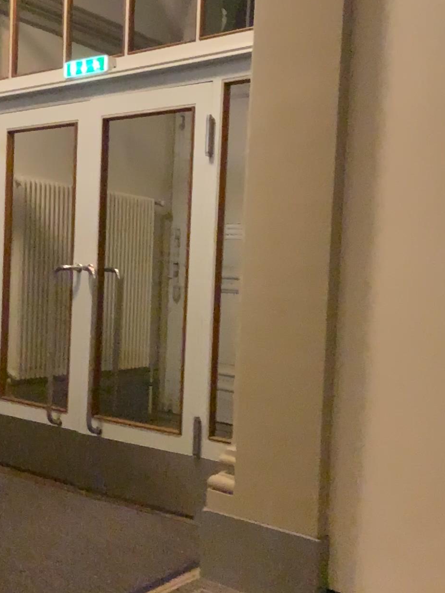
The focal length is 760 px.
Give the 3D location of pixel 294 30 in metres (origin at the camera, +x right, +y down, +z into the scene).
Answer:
(0.26, -0.99, 2.83)

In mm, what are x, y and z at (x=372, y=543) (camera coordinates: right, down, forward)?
(536, 881, 2730)

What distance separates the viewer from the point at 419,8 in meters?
2.63

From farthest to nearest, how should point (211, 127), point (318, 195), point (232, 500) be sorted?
point (211, 127) > point (232, 500) > point (318, 195)

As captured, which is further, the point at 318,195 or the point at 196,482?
the point at 196,482

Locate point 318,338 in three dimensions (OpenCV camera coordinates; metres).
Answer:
(0.36, 0.16, 2.83)

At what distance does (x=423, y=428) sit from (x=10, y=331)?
2968mm

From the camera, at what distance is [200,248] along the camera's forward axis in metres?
3.77

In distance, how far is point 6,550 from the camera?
3199mm

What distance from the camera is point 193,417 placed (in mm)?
3901

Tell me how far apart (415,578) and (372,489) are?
33cm

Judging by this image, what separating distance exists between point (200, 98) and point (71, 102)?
908 mm

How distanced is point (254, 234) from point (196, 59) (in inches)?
51.6

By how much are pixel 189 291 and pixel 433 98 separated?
1637mm

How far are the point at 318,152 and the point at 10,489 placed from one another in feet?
8.32

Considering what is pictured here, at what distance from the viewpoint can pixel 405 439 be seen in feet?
8.74

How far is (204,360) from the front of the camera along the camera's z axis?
3.79m

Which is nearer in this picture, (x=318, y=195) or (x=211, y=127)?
(x=318, y=195)

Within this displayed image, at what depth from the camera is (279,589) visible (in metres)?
2.86

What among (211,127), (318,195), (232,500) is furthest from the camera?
(211,127)

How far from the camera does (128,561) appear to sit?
3.17 m

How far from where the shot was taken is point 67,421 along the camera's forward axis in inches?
171
